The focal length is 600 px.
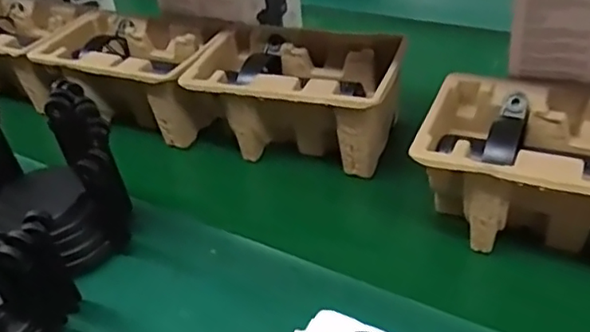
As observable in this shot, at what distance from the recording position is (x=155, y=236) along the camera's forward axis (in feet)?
1.988

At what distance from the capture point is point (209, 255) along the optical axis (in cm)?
57.0

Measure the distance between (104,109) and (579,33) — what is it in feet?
1.915

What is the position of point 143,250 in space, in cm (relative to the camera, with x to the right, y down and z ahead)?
(-15.1, 8.5, 59.7)

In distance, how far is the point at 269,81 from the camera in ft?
2.038

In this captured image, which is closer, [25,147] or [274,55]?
[274,55]

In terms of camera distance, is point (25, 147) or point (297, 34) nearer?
point (297, 34)

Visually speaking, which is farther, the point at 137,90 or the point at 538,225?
the point at 137,90

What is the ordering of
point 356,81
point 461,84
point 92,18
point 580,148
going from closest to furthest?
1. point 580,148
2. point 461,84
3. point 356,81
4. point 92,18

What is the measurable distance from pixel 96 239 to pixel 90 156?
0.095 m

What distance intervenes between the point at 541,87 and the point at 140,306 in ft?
1.387

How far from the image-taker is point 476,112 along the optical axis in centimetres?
58.3

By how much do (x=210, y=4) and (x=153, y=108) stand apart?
152 millimetres

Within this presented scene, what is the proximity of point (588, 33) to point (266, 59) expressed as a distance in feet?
1.086

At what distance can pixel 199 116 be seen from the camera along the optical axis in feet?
2.467

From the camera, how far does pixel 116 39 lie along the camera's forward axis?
2.557ft

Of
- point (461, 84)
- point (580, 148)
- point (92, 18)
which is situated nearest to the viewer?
point (580, 148)

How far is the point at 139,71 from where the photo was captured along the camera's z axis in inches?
26.61

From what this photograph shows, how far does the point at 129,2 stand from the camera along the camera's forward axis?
125.8 centimetres

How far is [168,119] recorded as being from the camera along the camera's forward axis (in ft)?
2.332

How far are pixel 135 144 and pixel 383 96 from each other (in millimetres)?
308

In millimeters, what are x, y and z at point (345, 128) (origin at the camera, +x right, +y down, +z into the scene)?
(52, -38, 617)

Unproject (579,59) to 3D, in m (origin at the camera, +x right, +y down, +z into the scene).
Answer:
(0.262, -0.098, 0.551)
